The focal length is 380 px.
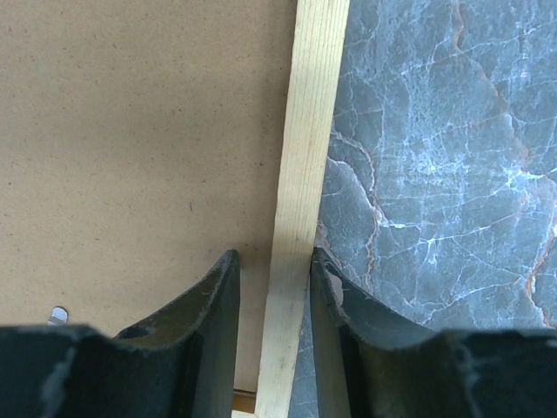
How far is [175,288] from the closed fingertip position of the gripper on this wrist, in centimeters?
4.8

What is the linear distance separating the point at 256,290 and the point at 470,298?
8.9 centimetres

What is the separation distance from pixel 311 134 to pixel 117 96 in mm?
70

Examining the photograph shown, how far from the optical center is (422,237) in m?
0.148

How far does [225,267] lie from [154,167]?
0.051 meters

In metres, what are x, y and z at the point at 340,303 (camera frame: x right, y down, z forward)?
(0.015, 0.023, 0.090)

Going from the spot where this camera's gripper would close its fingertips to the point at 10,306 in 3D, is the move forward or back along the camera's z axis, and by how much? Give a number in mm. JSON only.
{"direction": "forward", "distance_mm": 27}

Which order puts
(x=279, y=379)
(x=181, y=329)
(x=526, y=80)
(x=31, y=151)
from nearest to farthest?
1. (x=181, y=329)
2. (x=526, y=80)
3. (x=31, y=151)
4. (x=279, y=379)

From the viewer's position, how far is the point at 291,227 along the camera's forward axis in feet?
0.446

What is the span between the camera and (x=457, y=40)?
12.2 centimetres

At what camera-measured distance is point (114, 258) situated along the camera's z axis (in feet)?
0.524

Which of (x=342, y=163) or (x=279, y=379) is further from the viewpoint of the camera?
(x=279, y=379)

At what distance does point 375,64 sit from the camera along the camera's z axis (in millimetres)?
128

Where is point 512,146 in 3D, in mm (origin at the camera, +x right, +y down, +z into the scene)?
(82, -22, 131)

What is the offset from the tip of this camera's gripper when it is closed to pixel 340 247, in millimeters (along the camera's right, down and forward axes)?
(27, -3, 5)

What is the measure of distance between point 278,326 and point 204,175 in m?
0.068

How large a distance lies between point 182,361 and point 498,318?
15.0 cm

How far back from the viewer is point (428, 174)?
13.9 centimetres

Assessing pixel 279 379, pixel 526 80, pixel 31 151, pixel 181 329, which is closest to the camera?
pixel 181 329

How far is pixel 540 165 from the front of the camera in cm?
13.2

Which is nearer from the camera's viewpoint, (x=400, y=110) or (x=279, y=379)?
(x=400, y=110)

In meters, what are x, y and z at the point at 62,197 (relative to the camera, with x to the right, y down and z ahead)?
(-0.087, -0.005, 0.151)

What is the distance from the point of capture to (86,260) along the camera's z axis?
16.2 centimetres

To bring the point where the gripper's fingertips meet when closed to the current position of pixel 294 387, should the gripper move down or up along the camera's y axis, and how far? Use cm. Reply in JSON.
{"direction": "down", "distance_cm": 6.8}

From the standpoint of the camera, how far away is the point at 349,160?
0.141 meters

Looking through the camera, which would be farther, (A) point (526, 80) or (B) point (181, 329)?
(A) point (526, 80)

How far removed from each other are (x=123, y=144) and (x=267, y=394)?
0.406 feet
